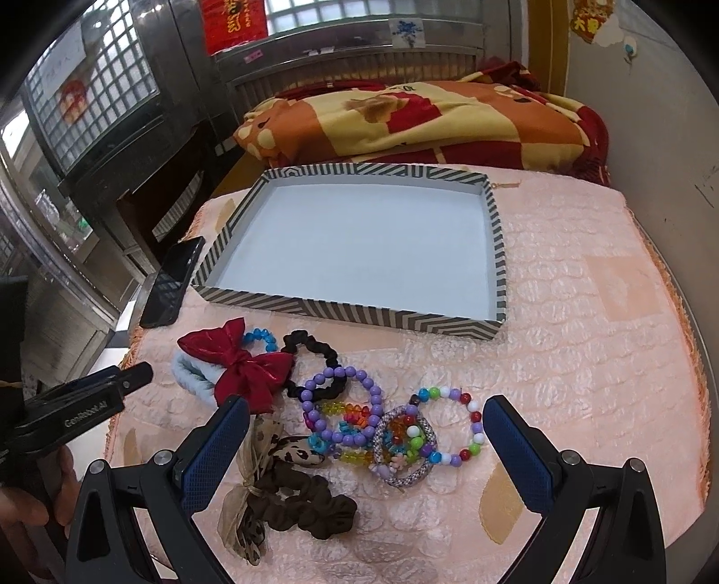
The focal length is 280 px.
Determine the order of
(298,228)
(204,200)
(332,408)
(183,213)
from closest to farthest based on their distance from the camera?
(332,408), (298,228), (183,213), (204,200)

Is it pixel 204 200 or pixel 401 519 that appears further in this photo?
pixel 204 200

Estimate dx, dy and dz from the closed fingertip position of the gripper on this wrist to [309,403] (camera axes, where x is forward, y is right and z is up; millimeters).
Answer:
(78, -42, -30)

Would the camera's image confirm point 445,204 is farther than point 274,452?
Yes

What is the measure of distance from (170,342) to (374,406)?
25.6 cm

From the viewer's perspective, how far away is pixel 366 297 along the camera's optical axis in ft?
0.892

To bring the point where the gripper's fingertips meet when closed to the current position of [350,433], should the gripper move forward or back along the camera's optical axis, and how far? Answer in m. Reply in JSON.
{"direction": "forward", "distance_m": 0.072}

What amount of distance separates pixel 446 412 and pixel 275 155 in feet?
1.393

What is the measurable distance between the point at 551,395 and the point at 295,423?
224 millimetres

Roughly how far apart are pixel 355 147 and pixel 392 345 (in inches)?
12.15

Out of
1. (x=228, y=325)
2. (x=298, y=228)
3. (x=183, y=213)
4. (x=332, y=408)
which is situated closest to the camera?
(x=332, y=408)

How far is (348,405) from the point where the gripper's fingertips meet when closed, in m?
0.094

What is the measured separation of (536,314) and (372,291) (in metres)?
0.170

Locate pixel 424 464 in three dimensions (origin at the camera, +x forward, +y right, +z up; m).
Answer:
(0.182, 0.046, -0.108)

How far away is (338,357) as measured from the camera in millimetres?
244

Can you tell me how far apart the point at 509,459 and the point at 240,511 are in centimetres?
19.7

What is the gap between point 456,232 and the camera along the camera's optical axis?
30.3cm

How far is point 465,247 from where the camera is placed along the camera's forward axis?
290mm

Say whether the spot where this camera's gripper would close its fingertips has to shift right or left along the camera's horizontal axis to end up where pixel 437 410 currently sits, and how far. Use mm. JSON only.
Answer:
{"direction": "right", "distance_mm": 59}

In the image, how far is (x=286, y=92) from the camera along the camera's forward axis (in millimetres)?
487

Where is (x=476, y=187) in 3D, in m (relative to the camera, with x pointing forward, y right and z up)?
(0.324, 0.154, 0.178)

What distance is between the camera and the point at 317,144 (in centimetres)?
35.6

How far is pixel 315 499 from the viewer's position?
0.164 m

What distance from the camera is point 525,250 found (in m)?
0.282

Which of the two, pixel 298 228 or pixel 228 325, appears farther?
pixel 298 228

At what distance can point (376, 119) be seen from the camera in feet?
1.095

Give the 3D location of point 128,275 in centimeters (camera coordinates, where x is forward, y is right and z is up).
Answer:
(153.3, -178.2, 32.5)
